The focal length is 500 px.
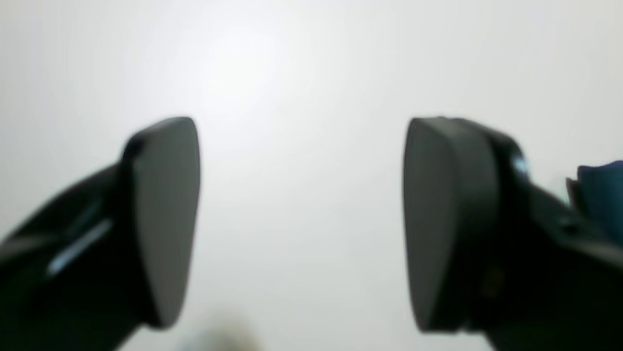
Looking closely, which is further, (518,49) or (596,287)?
(518,49)

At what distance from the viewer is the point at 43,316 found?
6.6 cm

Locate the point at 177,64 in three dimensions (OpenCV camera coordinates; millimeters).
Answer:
(-46, -38, 173)

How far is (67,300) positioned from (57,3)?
12.7 centimetres

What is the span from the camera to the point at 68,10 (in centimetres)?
16.2

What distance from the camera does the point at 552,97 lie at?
250 mm

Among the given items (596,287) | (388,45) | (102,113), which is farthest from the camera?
(388,45)

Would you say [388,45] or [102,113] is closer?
[102,113]

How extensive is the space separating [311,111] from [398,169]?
0.04 meters

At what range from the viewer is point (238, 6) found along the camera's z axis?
0.19 m

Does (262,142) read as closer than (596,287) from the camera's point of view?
No

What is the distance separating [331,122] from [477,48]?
0.09 metres

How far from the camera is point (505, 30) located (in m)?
0.25

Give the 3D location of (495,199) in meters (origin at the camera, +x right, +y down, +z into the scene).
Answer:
(0.029, 0.004, 0.080)

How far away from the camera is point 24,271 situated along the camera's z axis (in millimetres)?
63

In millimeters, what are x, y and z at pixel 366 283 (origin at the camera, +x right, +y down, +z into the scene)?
(19, 38, 176)

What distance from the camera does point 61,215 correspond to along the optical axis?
0.08 m

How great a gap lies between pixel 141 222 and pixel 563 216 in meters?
0.07

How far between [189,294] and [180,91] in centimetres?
6.7

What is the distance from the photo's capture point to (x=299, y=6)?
0.664 feet

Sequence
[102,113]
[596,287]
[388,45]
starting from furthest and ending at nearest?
[388,45]
[102,113]
[596,287]

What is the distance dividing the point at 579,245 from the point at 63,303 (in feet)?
0.24

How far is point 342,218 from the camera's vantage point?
180 mm
